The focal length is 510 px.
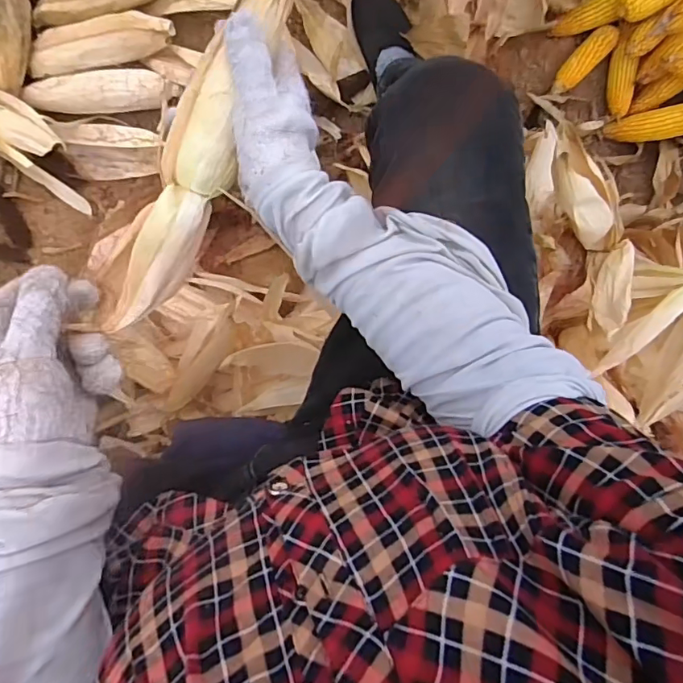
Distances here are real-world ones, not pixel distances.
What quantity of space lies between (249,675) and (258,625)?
2.4 cm

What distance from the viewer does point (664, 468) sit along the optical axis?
25.2 centimetres

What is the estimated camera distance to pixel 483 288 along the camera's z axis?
1.248ft

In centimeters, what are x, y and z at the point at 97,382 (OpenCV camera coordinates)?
(-17.6, 2.7, 40.9)

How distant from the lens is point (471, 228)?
14.94 inches

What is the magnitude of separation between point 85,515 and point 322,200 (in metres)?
0.270

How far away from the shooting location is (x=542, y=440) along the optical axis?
297mm

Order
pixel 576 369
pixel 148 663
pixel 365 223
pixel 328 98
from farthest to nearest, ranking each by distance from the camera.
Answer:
pixel 328 98 → pixel 365 223 → pixel 576 369 → pixel 148 663

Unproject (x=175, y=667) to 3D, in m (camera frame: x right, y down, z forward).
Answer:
(-0.076, 0.151, 0.277)

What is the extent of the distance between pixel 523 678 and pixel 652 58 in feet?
3.044

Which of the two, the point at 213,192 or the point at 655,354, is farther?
the point at 655,354

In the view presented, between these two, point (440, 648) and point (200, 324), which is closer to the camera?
point (440, 648)

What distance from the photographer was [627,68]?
779 millimetres

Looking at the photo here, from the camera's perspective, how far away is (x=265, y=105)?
1.206 ft

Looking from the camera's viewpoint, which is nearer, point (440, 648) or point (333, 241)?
point (440, 648)

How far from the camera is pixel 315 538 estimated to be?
0.302 meters

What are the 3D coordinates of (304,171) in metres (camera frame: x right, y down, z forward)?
(-0.027, -0.130, 0.381)

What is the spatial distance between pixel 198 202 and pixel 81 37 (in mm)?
531

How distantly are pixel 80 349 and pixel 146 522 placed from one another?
0.150m

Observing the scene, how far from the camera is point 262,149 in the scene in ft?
1.232

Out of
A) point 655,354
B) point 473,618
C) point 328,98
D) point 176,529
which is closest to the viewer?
point 473,618

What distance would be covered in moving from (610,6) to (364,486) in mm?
876

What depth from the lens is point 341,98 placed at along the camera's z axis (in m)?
0.768
